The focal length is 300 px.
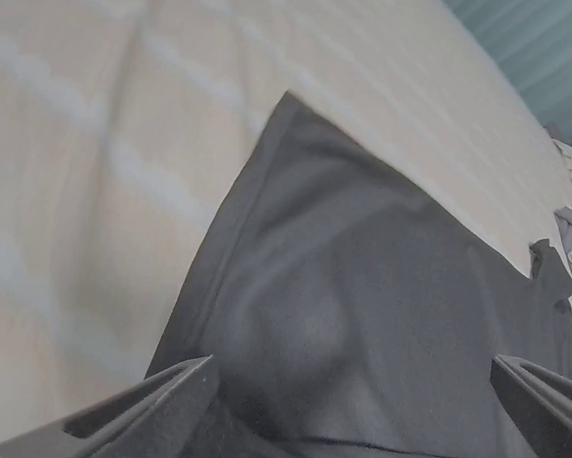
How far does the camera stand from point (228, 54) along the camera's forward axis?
206 mm

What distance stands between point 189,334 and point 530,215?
561 millimetres

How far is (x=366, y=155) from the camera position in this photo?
0.730ft

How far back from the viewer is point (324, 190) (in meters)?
0.19

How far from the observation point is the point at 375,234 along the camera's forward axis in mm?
202

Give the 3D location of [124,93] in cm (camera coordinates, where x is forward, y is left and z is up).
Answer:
(15.6, 9.5, 7.5)

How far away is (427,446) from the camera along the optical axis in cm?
15.7

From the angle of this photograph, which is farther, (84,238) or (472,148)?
(472,148)

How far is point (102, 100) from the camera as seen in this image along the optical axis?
0.15 m

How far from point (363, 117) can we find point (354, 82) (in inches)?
1.82

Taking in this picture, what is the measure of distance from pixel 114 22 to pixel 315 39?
0.19 metres

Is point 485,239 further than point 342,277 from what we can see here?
Yes

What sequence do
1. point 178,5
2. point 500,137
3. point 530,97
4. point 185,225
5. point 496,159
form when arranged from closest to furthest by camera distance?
point 185,225 < point 178,5 < point 496,159 < point 500,137 < point 530,97

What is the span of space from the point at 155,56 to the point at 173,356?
0.18 m

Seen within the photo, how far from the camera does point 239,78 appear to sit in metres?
0.20

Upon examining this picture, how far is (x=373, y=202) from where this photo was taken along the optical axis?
0.21m

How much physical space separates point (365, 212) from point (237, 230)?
0.09 metres

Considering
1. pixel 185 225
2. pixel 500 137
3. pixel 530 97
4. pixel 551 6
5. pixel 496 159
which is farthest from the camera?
pixel 530 97

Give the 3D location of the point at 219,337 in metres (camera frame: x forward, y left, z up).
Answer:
(0.135, 0.032, -0.050)

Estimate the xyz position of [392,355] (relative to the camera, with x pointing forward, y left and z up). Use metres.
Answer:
(0.174, -0.065, -0.082)

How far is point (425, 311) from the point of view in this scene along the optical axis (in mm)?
201

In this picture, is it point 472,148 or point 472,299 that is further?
point 472,148

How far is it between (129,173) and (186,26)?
131 mm
